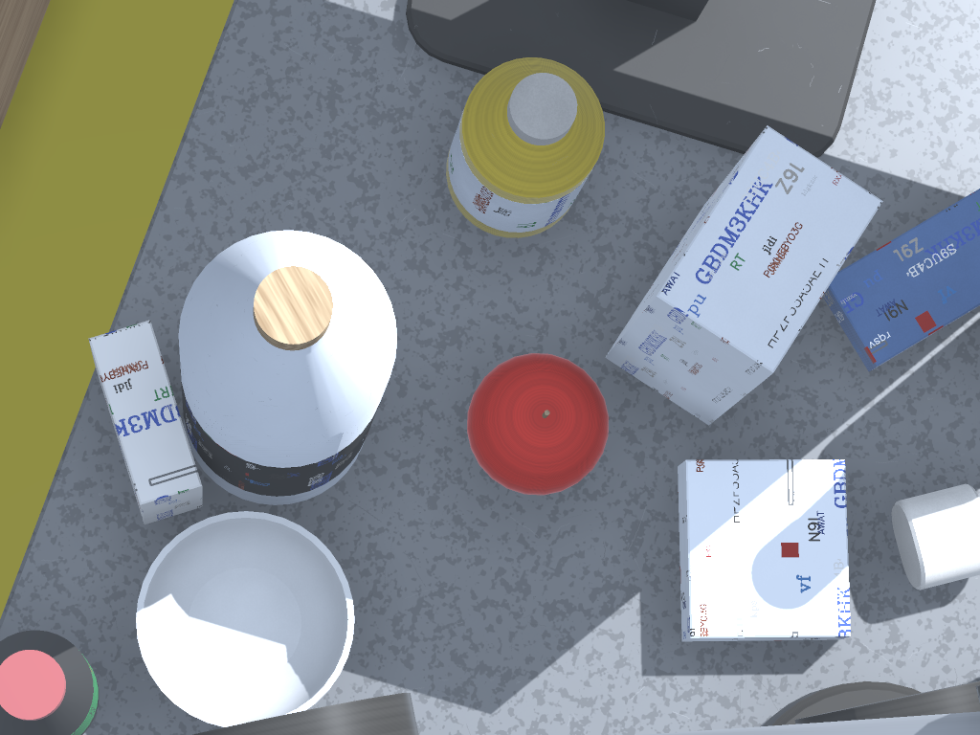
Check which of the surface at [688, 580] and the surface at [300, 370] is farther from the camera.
That's the surface at [688, 580].
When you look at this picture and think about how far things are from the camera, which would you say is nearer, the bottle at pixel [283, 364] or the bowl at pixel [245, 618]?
The nearer one is the bottle.
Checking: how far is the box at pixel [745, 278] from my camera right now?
The camera is 4.4 feet from the box at pixel [745, 278].
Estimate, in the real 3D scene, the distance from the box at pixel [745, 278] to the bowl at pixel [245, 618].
Roughly 1.0 feet.
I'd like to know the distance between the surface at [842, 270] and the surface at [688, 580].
About 0.6 feet apart.
